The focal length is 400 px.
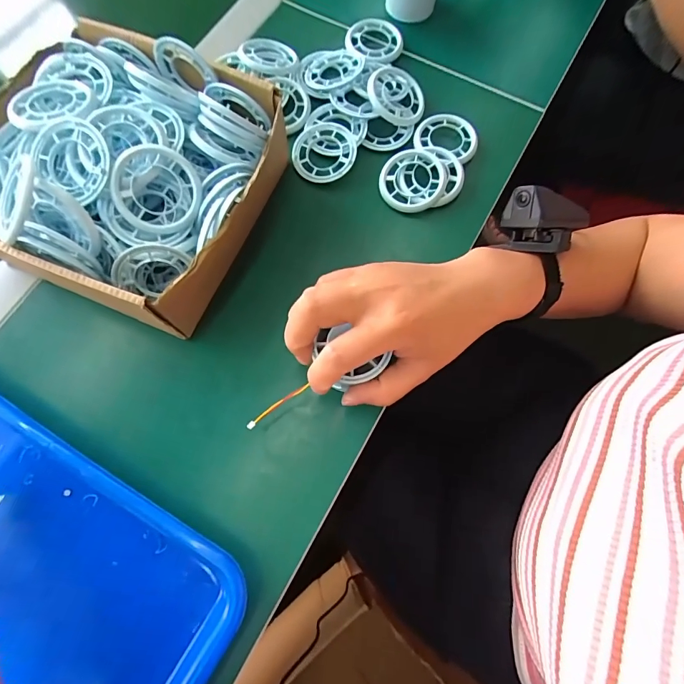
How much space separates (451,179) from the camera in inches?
13.72

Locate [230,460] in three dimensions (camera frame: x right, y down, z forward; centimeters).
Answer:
(-8.5, 9.1, 30.5)

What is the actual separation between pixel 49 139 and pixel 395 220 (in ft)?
0.852

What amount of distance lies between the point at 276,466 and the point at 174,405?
0.303ft

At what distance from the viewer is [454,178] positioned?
13.70 inches

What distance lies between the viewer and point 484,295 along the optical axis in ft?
0.898

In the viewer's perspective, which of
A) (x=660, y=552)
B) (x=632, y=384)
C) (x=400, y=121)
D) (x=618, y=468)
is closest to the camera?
(x=660, y=552)

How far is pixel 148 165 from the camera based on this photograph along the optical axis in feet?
0.883

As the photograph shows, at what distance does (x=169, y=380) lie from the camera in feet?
1.017

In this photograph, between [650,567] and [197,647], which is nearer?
[650,567]

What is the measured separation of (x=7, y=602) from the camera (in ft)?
0.851

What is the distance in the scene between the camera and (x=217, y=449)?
0.306 m

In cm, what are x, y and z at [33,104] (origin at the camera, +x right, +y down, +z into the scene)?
(-22.4, -17.3, 29.0)

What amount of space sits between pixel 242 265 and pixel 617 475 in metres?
0.308

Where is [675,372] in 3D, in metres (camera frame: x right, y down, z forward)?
(0.191, 0.017, 0.229)

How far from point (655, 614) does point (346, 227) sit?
1.033 ft

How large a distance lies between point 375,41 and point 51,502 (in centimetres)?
49.3

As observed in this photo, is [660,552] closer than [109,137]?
Yes

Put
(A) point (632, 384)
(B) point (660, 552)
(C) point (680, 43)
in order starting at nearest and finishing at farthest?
(B) point (660, 552) → (A) point (632, 384) → (C) point (680, 43)

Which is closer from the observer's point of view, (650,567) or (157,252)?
(650,567)

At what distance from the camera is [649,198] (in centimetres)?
63.7

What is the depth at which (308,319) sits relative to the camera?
23.9cm

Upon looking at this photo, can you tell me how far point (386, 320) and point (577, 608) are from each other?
173 mm
